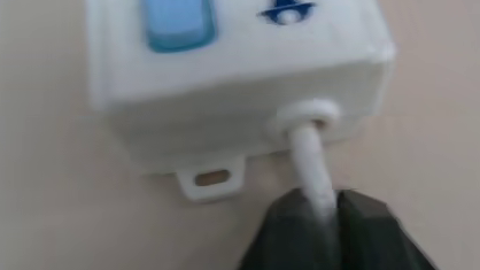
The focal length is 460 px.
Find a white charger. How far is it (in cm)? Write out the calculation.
Position in the image: (239, 38)
Endpoints: (89, 50), (389, 35)
Span in the image = sqrt((389 - 89)^2 + (50 - 35)^2) = 300 px
Actual span: about 6.0 cm
Distance from the camera = focal length * actual span / span in the image = 460 * 6.0 / 300 = 9.2 cm
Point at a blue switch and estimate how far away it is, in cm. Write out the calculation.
Position in the image: (178, 1)
Endpoints: (145, 12), (211, 2)
Span in the image = sqrt((211 - 145)^2 + (12 - 2)^2) = 67 px
Actual span: about 1.3 cm
Distance from the camera = focal length * actual span / span in the image = 460 * 1.3 / 67 = 8.9 cm
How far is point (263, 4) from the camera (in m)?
0.09
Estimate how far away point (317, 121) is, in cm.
10.2
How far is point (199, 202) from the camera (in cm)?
11.6
